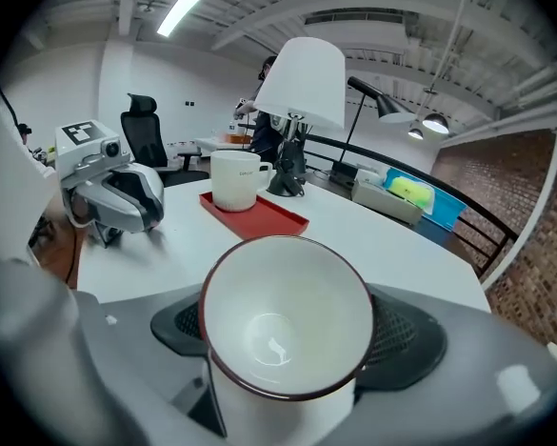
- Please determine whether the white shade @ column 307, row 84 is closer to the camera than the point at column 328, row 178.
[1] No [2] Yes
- [2] Yes
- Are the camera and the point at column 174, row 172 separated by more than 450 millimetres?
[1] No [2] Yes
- [2] Yes
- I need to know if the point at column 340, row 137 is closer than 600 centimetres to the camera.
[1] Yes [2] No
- [1] Yes
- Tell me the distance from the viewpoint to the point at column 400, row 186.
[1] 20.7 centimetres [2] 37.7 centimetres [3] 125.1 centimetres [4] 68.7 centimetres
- [2] 37.7 centimetres
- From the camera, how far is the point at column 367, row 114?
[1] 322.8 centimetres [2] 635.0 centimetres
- [1] 322.8 centimetres
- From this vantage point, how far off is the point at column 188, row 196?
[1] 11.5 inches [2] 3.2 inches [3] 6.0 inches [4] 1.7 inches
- [1] 11.5 inches
